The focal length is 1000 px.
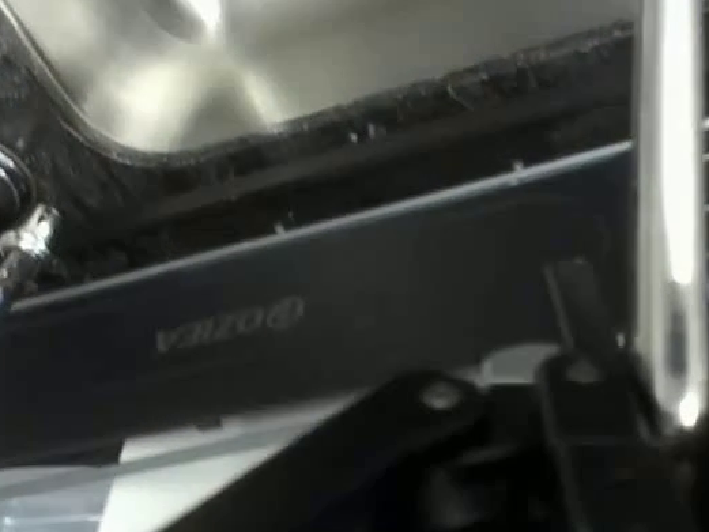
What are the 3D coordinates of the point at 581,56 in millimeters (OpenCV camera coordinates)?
(92, -85, 394)

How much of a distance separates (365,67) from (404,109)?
6.6 centimetres

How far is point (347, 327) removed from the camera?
34.7 centimetres

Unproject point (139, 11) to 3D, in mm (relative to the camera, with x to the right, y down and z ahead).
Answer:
(-111, -133, 527)

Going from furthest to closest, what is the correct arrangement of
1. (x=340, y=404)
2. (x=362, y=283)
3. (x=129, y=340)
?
(x=129, y=340)
(x=362, y=283)
(x=340, y=404)

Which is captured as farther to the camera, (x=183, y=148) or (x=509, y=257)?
(x=183, y=148)

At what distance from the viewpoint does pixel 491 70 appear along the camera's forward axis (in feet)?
1.354

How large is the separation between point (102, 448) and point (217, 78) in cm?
23.0

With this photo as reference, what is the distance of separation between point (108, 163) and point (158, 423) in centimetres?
16.0

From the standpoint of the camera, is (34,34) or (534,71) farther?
(34,34)

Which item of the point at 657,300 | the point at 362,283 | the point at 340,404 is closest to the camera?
the point at 657,300

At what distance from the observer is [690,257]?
13.8cm

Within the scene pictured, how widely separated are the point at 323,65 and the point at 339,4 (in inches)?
1.66

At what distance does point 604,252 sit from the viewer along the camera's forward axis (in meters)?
0.314

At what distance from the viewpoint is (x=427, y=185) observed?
0.392 metres

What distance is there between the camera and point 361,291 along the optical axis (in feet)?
1.176

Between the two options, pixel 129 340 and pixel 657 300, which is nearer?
pixel 657 300

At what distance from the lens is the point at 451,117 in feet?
1.395

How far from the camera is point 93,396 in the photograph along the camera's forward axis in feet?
1.262

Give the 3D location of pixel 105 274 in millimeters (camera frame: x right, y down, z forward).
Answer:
(-112, 3, 468)

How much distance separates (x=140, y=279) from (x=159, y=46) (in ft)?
0.530

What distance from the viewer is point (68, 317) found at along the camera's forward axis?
42.7cm

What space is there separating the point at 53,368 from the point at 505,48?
23.4cm
